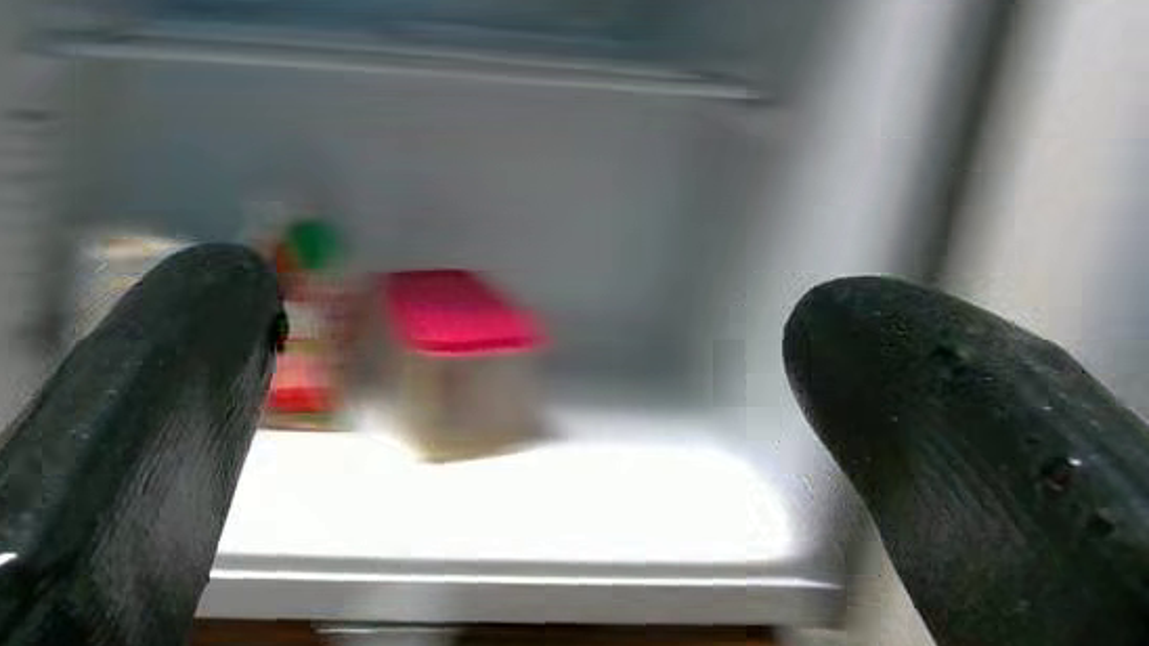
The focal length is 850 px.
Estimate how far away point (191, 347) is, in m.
0.076
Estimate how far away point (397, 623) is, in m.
0.350
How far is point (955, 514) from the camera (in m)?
0.073
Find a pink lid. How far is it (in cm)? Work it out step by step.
Pixel: (443, 311)
Edge pixels: (388, 312), (527, 312)
Span in the image = 527 - 388 = 139 px
Actual span: about 6.9 cm
Depth = focal length * actual span / span in the image = 850 * 6.9 / 139 = 42.2 cm
